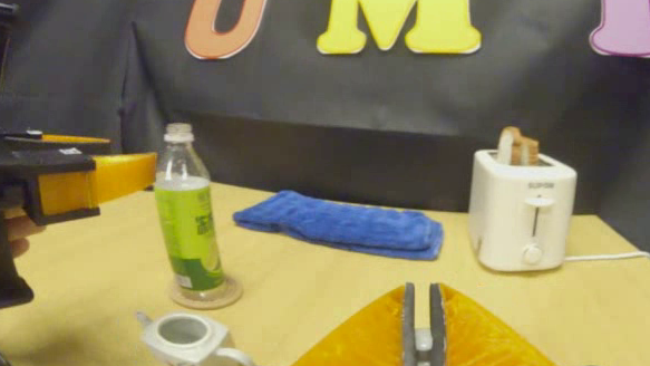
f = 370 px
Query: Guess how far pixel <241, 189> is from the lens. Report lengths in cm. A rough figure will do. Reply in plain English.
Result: It's about 89 centimeters away.
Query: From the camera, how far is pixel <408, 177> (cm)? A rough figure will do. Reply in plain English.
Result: Approximately 70 centimeters.
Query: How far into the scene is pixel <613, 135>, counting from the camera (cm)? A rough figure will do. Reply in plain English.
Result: Roughly 49 centimeters from the viewpoint.
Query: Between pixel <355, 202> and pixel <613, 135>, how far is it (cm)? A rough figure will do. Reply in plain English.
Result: About 55 centimeters.
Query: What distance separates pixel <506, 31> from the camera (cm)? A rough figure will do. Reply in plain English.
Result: Its depth is about 54 centimeters.
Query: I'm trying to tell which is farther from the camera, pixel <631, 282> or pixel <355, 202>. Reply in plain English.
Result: Pixel <355, 202> is further.
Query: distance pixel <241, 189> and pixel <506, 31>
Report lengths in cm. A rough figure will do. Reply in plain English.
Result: About 72 centimeters apart.
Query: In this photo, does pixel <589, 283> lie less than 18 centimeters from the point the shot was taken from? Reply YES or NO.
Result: NO
